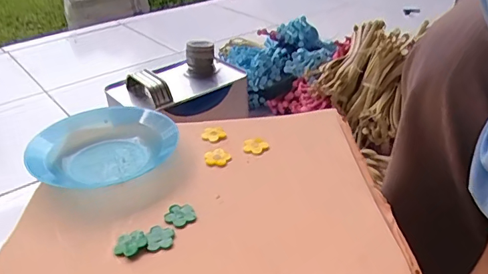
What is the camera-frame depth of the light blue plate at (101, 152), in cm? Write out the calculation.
Edge pixels: (24, 162), (178, 131)
Actual span across the line of sight ≈ 14.3 cm
Apparent span = √((178 − 24)² + (162 − 131)²) = 157 px
Focal length ≈ 450 px
Distance = focal length × actual span / apparent span = 450 × 14.3 / 157 = 41.0 cm
